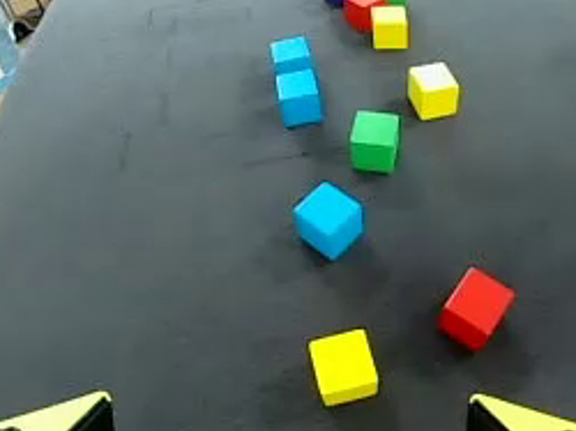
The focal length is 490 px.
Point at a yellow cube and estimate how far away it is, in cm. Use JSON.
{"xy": [339, 365], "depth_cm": 24.3}
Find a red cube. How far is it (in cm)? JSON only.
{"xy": [473, 309], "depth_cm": 24.6}
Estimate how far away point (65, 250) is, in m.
0.349
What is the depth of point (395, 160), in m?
0.339
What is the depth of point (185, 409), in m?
0.270
